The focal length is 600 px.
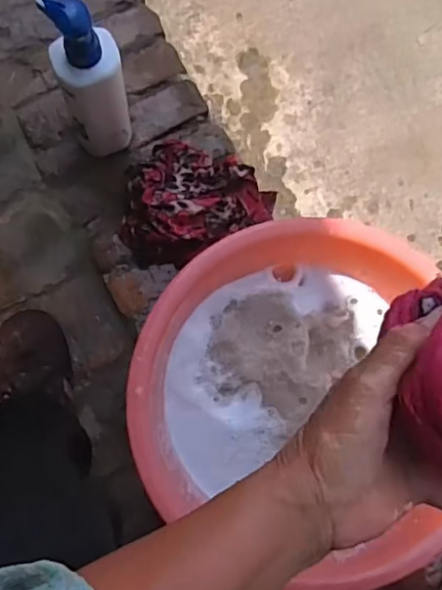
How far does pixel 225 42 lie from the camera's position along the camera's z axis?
88.0 cm

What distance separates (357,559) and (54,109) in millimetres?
634

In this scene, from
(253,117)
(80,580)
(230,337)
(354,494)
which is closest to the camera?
(80,580)

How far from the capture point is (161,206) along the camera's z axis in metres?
0.68

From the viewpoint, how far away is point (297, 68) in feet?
2.91

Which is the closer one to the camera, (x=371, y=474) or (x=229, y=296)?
(x=371, y=474)

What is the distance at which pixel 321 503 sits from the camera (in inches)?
10.79

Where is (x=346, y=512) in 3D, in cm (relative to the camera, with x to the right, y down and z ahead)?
(5.9, 10.3, 28.2)

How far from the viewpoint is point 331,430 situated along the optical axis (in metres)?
0.28

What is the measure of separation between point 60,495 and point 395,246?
412 millimetres

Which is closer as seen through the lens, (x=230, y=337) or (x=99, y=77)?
(x=99, y=77)

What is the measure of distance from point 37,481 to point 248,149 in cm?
54.3

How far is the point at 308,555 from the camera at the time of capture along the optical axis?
280mm

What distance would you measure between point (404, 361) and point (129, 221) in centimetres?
49.6

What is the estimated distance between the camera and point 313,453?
0.28m

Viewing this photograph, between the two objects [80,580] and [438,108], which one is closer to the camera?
[80,580]

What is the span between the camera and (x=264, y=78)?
0.88 metres

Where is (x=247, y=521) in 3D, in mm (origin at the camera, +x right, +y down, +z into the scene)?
(12, 103, 269)

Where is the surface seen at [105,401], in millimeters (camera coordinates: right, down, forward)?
(-140, 129, 713)

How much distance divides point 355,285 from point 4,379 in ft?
1.37

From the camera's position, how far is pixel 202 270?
62.6 centimetres

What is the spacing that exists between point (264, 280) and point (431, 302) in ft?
1.33

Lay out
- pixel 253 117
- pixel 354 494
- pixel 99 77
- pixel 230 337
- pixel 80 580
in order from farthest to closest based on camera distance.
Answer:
pixel 253 117, pixel 230 337, pixel 99 77, pixel 354 494, pixel 80 580
